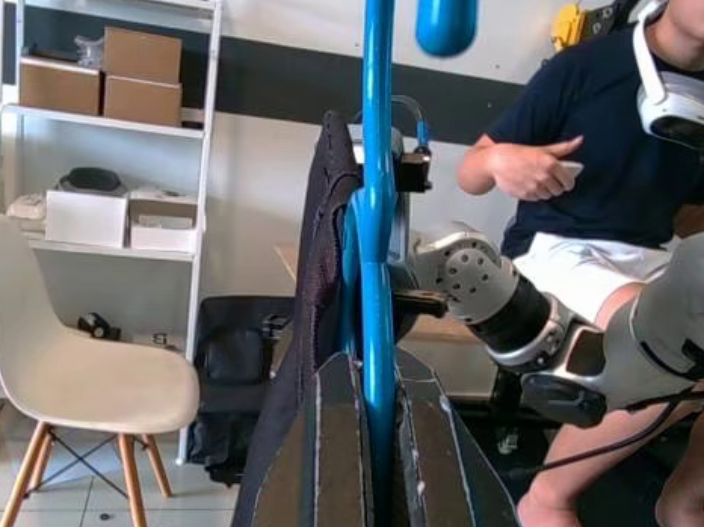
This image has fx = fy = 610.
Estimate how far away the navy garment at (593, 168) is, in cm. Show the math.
Real size ~ 35.5 cm
Endpoints: (524, 91), (662, 245)
Size in pixels = sqrt((662 - 524)**2 + (245 - 91)**2) = 207 px
Depth = focal length * real size / size in pixels = 610 * 35.5 / 207 = 104.6 cm
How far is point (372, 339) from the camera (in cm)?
9.0
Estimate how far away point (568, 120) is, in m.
1.001
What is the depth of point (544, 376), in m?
0.443
